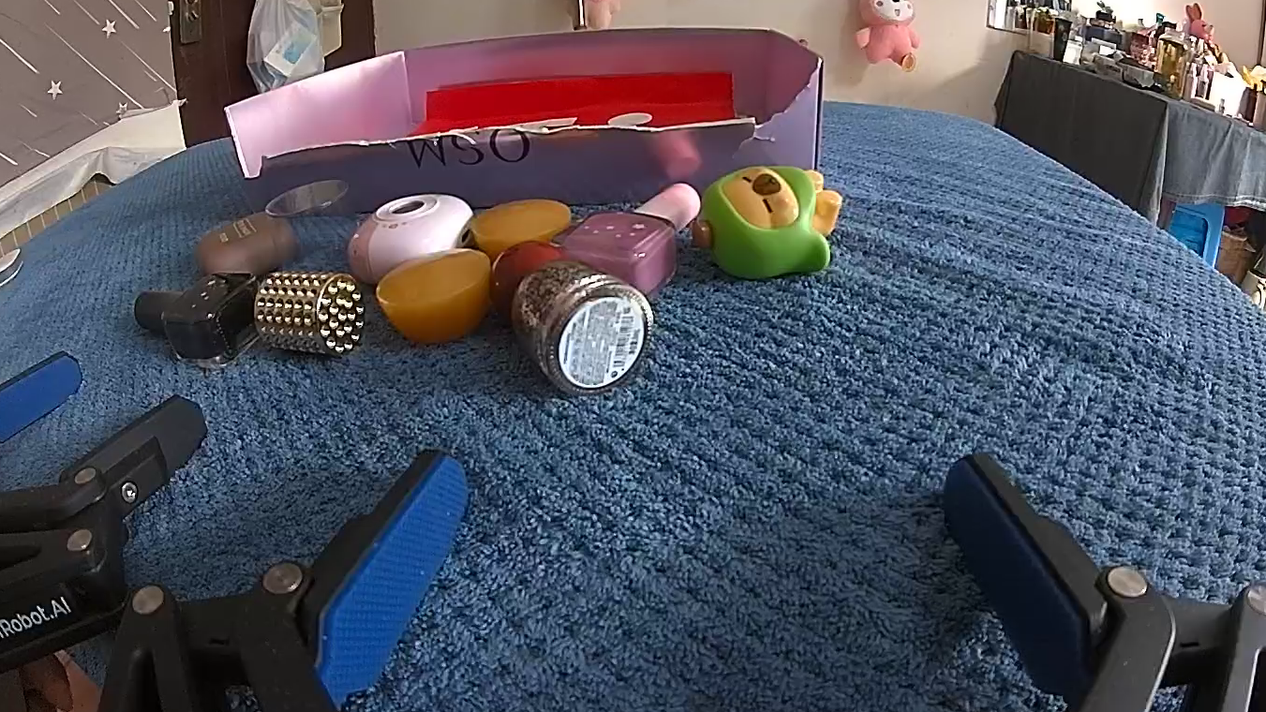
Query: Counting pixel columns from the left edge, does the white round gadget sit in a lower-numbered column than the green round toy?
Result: yes
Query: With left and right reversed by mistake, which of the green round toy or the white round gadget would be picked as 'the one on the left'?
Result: the green round toy
